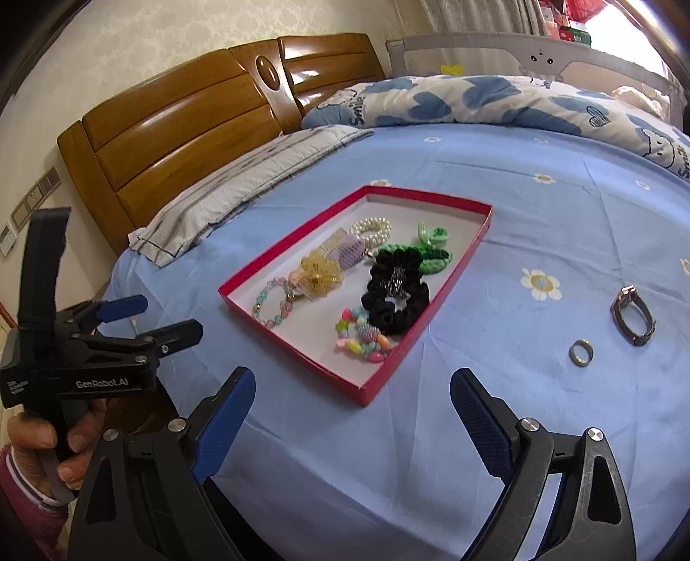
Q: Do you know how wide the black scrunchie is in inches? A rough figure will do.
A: 2 inches
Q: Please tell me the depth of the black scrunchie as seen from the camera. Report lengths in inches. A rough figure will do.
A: 10 inches
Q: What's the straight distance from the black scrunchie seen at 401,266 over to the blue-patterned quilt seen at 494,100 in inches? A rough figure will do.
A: 32 inches
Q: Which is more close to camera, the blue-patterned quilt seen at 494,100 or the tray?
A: The tray
